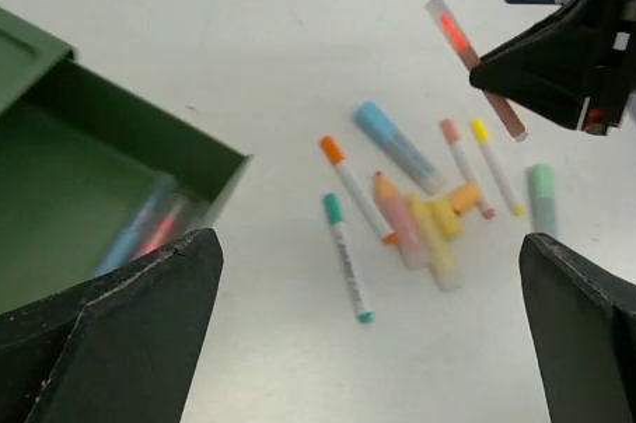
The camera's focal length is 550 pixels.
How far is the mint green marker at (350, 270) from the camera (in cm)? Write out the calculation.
Actual size ≈ 12.3 cm
Opposite edges: (327, 193), (366, 322)
Size in pixels = √((366 − 327)² + (322 − 193)²) = 135 px
Depth = focal length × actual size / size in pixels = 550 × 12.3 / 135 = 50.1 cm
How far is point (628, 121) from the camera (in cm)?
77.1
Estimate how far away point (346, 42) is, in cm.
62.7
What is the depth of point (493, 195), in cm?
60.5
